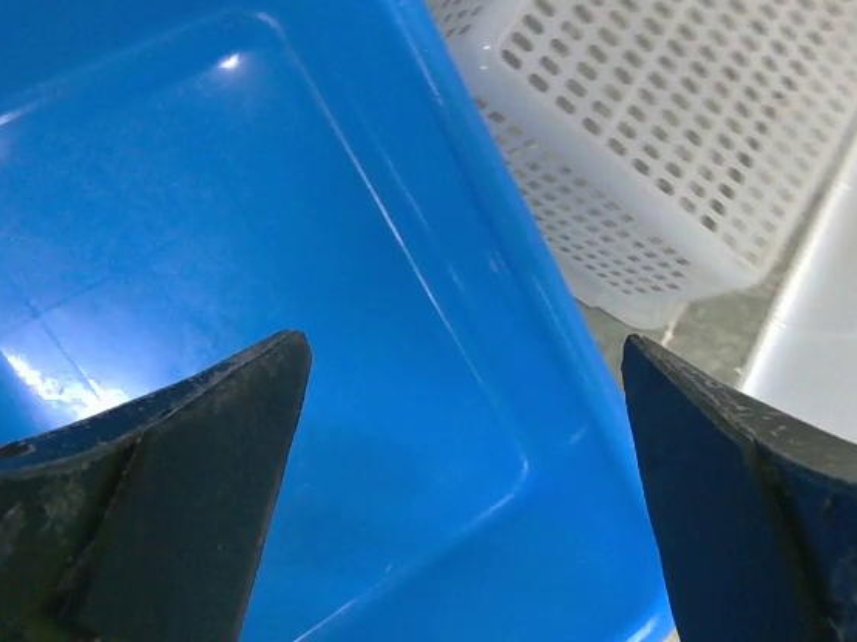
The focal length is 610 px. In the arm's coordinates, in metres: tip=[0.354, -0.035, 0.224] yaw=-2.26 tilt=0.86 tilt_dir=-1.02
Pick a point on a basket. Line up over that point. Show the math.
Basket: pixel (669, 62)
Where the gripper would land: (367, 285)
Gap right in the image ≈ 0.126 m
Gap up in the image ≈ 0.109 m
Image right, in the arm's axes = (cos(yaw), sin(yaw)) = (cos(-2.26), sin(-2.26)) = (-0.636, -0.772)
Image up, in the arm's axes = (-sin(yaw), cos(yaw)) = (0.772, -0.636)
Move = gap right × image right + gap up × image up = 0.126 × (-0.636, -0.772) + 0.109 × (0.772, -0.636) = (0.004, -0.167) m
New position = tip + move = (0.354, -0.035) + (0.004, -0.167) = (0.358, -0.202) m
Distance to move = √(0.004² + (-0.167)²) = 0.167 m
Lined up already (within 0.02 m)? 0.167 ≥ 0.02, so no
